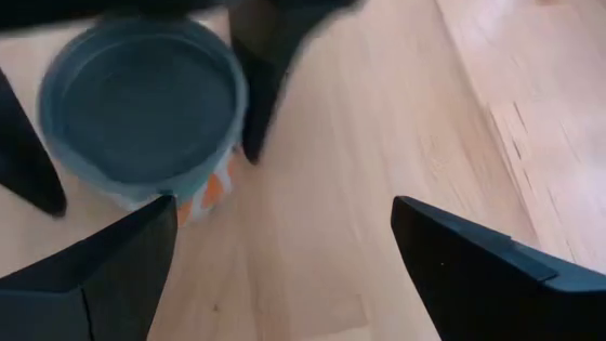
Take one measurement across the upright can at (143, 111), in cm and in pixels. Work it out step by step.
Real size ≈ 6.4 cm
Endpoints: (37, 98), (244, 124)
Size in the image = √((244 - 37)² + (124 - 98)²) = 209 px
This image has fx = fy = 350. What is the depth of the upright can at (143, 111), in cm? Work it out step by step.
Depth = focal length × real size / size in the image = 350 × 6.4 / 209 = 10.7 cm
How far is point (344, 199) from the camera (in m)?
0.162
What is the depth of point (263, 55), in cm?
11.7
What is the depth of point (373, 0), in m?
0.207
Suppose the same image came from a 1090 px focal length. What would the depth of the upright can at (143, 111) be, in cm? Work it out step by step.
Depth = focal length × real size / size in the image = 1090 × 6.4 / 209 = 33.4 cm
